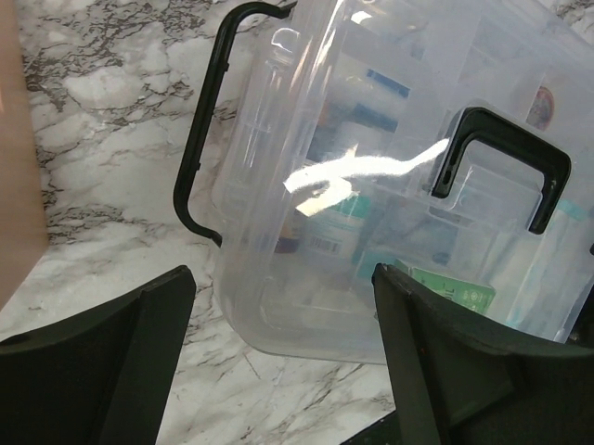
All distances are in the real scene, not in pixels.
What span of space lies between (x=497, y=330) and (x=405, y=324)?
0.097ft

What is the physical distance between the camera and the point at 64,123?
0.207 m

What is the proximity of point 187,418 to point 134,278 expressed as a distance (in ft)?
0.420

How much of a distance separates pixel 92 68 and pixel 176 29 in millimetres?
54

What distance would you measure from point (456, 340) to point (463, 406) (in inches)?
0.49

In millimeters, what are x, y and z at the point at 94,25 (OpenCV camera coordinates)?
(-115, -112, 200)

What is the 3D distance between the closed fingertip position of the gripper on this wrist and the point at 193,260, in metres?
0.127

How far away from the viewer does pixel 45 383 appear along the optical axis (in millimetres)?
62

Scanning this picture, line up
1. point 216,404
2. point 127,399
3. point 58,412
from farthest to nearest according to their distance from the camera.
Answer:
point 216,404 → point 127,399 → point 58,412

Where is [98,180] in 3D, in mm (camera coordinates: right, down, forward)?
(-124, -29, 221)

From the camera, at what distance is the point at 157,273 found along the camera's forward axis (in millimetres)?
250

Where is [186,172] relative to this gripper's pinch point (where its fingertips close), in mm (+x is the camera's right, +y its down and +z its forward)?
(-68, -54, 90)

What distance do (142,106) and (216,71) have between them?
0.051 metres

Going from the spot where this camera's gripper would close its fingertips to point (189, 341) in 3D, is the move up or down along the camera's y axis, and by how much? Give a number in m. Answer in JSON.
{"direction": "down", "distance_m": 0.067}

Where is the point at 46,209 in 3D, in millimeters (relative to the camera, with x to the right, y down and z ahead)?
(-152, -10, 215)

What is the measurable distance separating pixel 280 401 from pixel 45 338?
280 millimetres

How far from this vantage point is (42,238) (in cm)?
20.9

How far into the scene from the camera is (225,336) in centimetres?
28.2

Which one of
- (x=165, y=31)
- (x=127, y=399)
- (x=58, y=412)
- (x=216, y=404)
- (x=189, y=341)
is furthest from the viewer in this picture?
(x=216, y=404)

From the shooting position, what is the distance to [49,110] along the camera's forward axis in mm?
203

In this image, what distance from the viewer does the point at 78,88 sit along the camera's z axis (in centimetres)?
20.5

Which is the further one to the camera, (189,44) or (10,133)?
(189,44)

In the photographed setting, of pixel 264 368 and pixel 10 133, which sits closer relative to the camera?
pixel 10 133

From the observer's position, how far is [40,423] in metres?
0.063

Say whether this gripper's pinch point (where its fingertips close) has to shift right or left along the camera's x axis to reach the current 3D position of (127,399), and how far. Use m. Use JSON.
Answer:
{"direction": "left", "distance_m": 0.037}

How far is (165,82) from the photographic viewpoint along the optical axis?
0.220 m

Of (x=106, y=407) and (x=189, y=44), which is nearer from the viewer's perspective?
(x=106, y=407)
